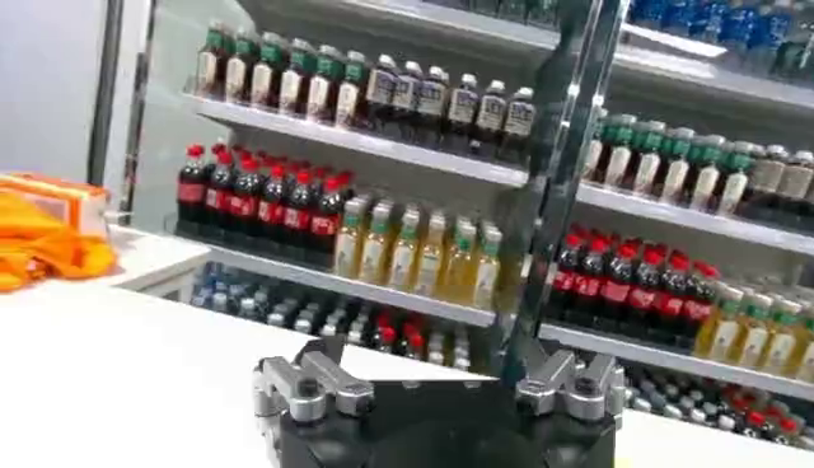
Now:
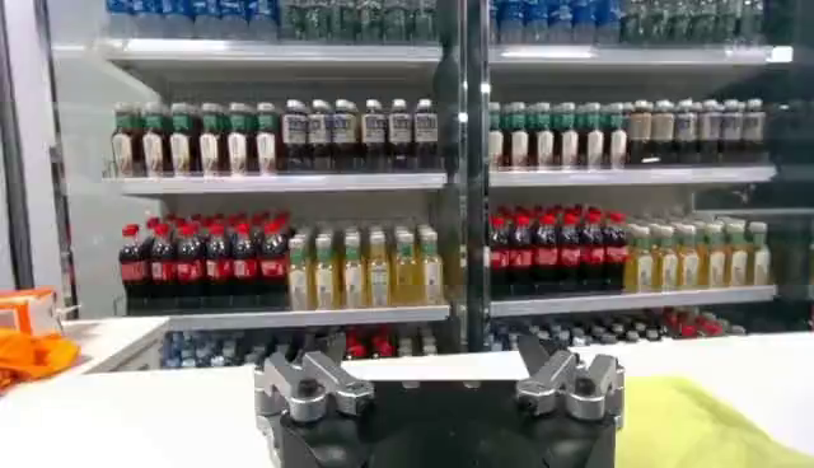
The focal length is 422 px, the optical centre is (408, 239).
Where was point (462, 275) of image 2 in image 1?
[518, 285]
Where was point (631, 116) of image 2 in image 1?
[759, 161]
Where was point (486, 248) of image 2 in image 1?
[553, 264]
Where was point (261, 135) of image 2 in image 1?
[345, 85]
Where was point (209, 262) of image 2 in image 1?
[262, 202]
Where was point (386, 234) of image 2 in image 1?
[446, 221]
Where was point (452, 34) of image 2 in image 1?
[575, 22]
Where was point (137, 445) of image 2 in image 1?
[138, 388]
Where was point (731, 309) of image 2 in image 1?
[808, 407]
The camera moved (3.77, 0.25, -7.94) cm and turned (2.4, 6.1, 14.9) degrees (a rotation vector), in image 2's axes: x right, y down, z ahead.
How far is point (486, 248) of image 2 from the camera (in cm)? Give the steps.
Same point in image 1: (553, 264)
Lens distortion: small
With the camera's turn undone = (553, 264) rotated by (-2.4, -6.1, -14.9) degrees = (509, 249)
Parallax in x = 509 − 486 = 23 px
Pixels from centre = 509 − 408 = 101 px
Depth = (focal length × move right − pixels from centre × move ahead) / parallax = (422 × 3.77 − 101 × (-7.94)) / 23 = (1590.94 − (-801.94)) / 23 = 2392.88 / 23 = 104.0 cm
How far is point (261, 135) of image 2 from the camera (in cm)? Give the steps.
Same point in image 1: (345, 85)
Lens distortion: small
With the camera's turn undone = (345, 85) rotated by (-2.4, -6.1, -14.9) degrees = (264, 128)
Parallax in y = 128 − 135 = -7 px, too small to triangulate
Estimated depth ≈ 110.1 cm
